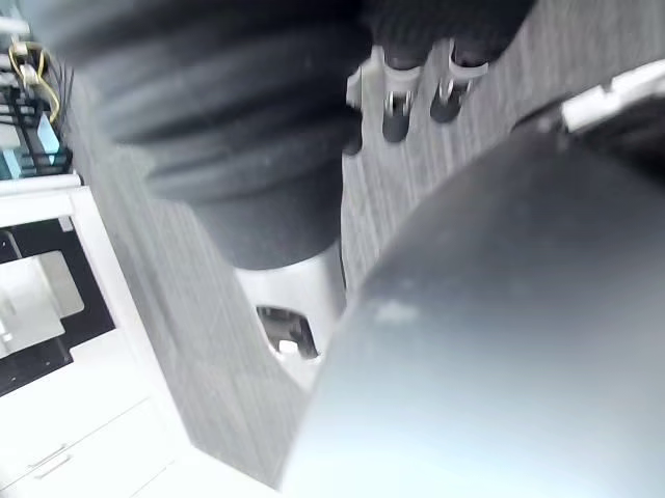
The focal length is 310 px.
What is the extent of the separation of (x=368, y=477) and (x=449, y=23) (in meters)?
0.12

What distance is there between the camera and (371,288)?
0.12 metres

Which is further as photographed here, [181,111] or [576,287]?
[576,287]

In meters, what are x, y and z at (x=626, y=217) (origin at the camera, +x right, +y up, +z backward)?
(0.104, 0.015, -0.108)

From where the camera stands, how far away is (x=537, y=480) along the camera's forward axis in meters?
0.08

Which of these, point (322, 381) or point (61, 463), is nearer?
point (322, 381)

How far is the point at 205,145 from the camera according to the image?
52 mm

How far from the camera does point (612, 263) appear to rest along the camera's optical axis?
0.318 feet

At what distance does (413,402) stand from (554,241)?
7.2 cm

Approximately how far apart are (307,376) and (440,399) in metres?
0.04

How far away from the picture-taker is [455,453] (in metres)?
0.09

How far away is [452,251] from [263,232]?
0.08 metres

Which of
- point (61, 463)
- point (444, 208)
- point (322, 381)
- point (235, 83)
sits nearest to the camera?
point (235, 83)

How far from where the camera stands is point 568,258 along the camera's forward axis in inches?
3.94

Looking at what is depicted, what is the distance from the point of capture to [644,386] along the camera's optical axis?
7.6 centimetres

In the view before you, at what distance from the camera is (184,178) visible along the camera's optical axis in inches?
2.19

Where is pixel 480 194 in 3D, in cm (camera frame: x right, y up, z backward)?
(6.6, 2.8, -13.4)

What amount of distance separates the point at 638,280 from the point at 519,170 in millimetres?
65

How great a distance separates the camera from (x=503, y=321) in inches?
3.60

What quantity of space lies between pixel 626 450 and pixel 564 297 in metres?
0.04

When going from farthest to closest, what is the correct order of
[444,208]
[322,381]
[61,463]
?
1. [61,463]
2. [444,208]
3. [322,381]

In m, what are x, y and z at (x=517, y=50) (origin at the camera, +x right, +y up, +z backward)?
(0.351, 0.383, -0.567)
